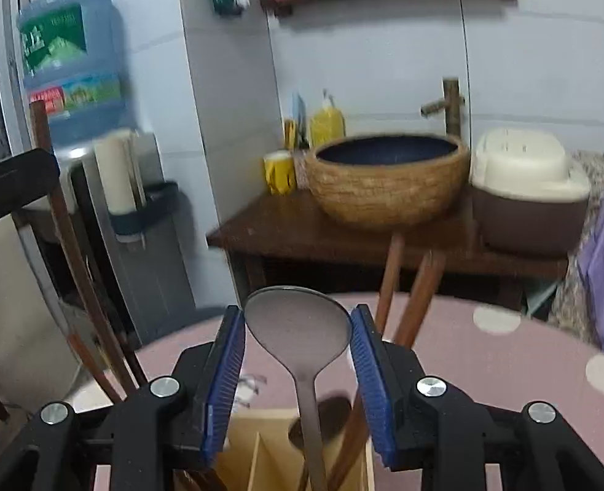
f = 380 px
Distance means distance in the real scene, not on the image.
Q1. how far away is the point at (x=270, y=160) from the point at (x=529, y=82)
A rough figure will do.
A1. The straight-line distance between the point at (x=529, y=82) and the point at (x=270, y=160) is 31 in.

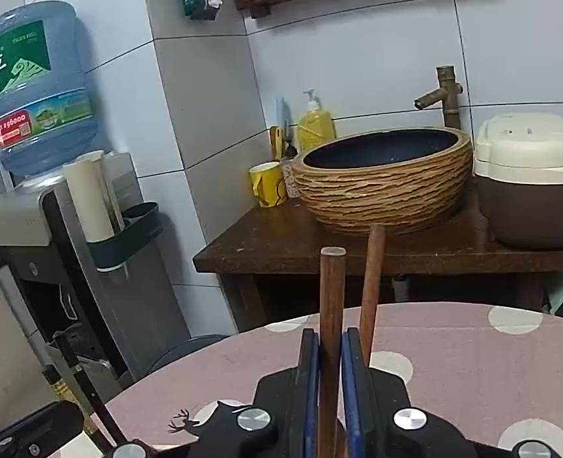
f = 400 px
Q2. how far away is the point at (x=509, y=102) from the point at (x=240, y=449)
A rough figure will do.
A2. The straight-line distance between the point at (x=240, y=449) and the point at (x=509, y=102) is 42 in.

